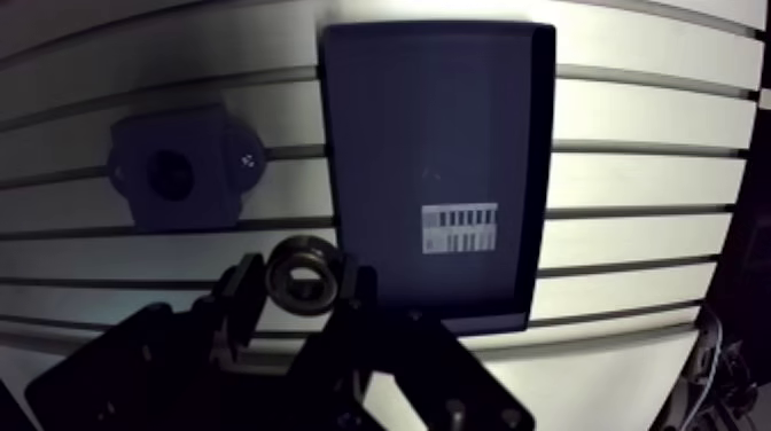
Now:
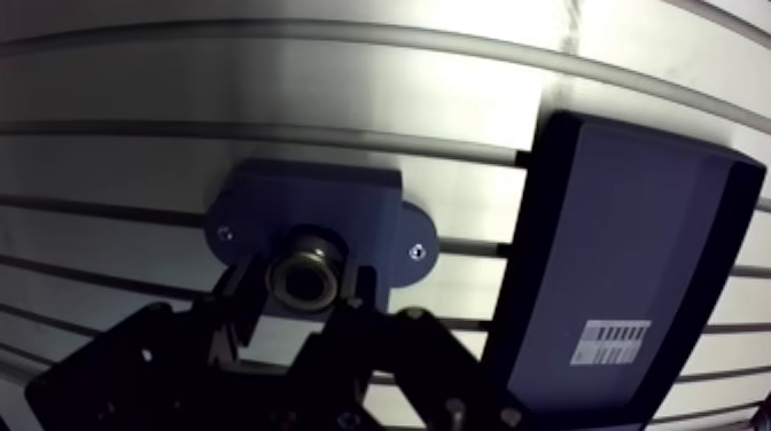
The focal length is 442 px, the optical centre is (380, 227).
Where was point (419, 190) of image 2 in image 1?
[240, 114]
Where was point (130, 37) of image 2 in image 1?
[44, 50]
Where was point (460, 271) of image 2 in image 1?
[292, 173]
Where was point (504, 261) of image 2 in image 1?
[325, 160]
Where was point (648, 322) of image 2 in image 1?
[494, 205]
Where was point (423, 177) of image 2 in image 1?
[242, 102]
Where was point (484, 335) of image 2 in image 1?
[333, 230]
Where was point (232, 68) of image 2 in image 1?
[105, 56]
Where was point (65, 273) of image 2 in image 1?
[29, 237]
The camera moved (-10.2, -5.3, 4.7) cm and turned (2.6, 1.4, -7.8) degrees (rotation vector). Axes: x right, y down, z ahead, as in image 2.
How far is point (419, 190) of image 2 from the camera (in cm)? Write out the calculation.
Same point in image 1: (240, 114)
Lens distortion: too large to triangulate
Estimated depth ≈ 21.1 cm
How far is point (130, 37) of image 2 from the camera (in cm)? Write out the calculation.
Same point in image 1: (44, 50)
Lens distortion: too large to triangulate
Estimated depth ≈ 18.3 cm
